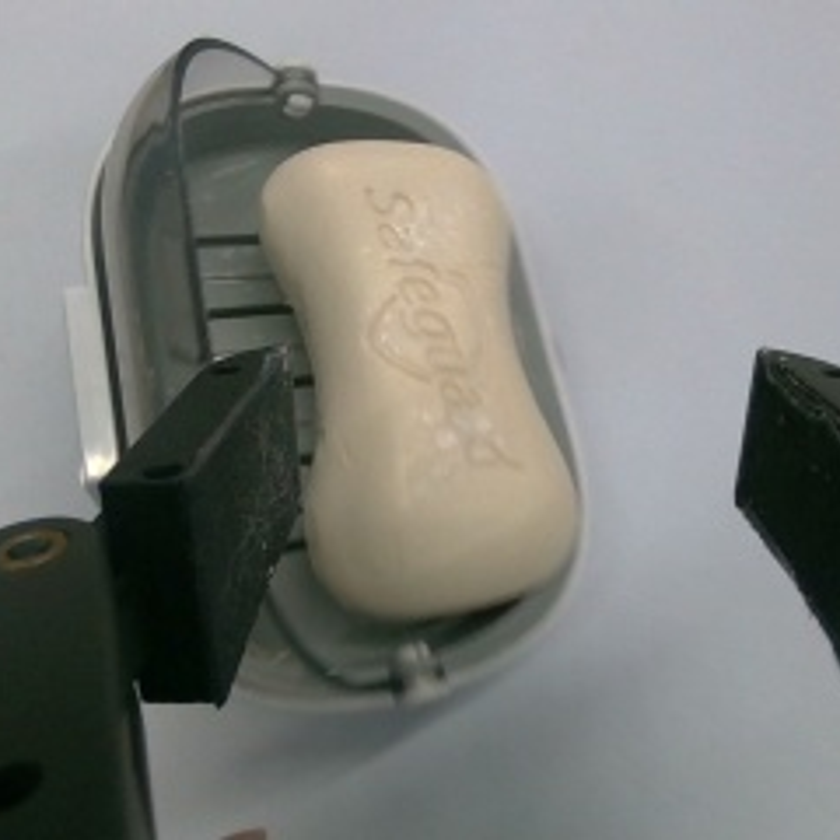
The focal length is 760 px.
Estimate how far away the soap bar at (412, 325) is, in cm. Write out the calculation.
Actual span ≈ 9.6 cm
Endpoints: (386, 142), (455, 613)
Span in pixels = √((455 − 386)² + (613 − 142)²) = 476 px
Distance from the camera = focal length × actual span / span in pixels = 760 × 9.6 / 476 = 15.3 cm
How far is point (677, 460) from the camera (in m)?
0.198
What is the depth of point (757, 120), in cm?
23.0
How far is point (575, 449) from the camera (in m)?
0.186
